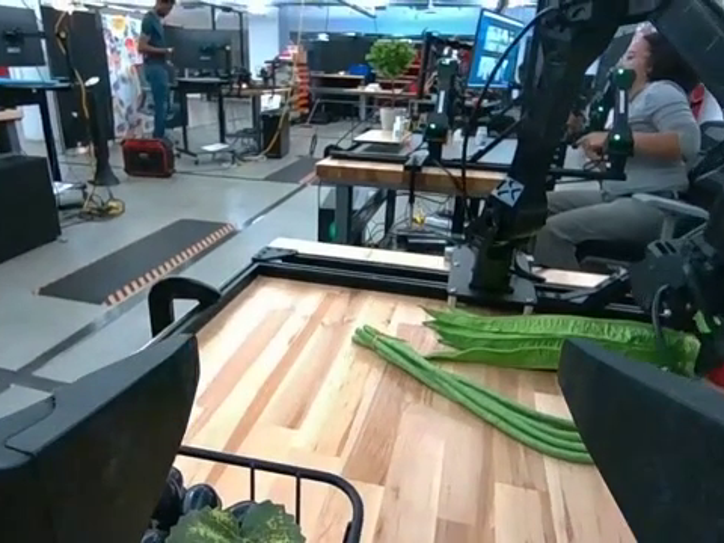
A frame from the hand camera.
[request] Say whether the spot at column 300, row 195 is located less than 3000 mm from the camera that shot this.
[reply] No
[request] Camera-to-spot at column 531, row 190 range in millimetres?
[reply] 640 mm
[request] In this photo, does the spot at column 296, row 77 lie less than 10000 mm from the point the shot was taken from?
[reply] Yes
